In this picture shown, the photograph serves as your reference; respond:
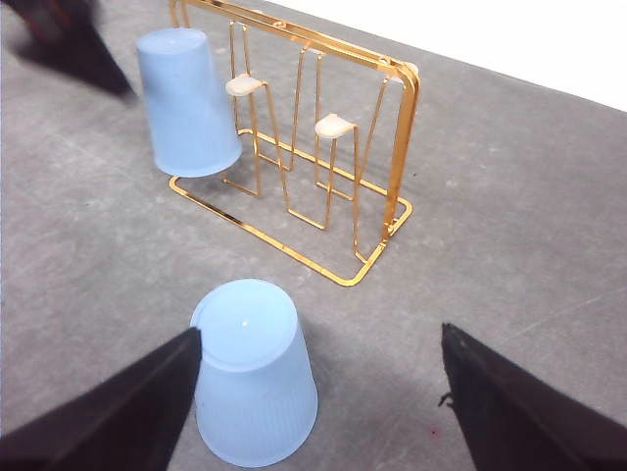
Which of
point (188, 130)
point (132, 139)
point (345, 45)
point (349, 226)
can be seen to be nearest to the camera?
point (345, 45)

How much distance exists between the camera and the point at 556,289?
39.1cm

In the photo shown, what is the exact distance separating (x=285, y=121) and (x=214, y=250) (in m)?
0.220

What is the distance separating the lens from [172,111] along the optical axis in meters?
0.372

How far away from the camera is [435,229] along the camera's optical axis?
436 millimetres

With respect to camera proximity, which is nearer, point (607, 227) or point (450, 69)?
point (607, 227)

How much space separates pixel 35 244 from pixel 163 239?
4.36 inches

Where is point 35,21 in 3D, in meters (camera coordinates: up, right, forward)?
(0.139, -0.186, 0.288)

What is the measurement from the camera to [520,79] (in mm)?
642

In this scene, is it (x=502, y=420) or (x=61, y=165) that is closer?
(x=502, y=420)

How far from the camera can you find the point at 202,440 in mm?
295

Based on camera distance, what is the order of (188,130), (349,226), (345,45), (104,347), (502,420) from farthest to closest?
(349,226) → (188,130) → (104,347) → (345,45) → (502,420)

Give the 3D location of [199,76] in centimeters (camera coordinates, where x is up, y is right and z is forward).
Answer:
(12.9, -10.0, 36.2)

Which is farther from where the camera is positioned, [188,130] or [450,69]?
[450,69]

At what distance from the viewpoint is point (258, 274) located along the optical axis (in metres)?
0.390

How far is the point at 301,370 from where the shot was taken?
25.7 cm

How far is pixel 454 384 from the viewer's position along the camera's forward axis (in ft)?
0.379

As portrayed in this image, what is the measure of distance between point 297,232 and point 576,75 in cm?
46.4

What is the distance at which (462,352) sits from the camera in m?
0.108

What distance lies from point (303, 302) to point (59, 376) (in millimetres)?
186

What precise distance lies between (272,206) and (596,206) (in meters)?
0.338

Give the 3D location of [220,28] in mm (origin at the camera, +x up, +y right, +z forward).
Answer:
(331, -163, 719)

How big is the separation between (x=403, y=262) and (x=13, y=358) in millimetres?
319
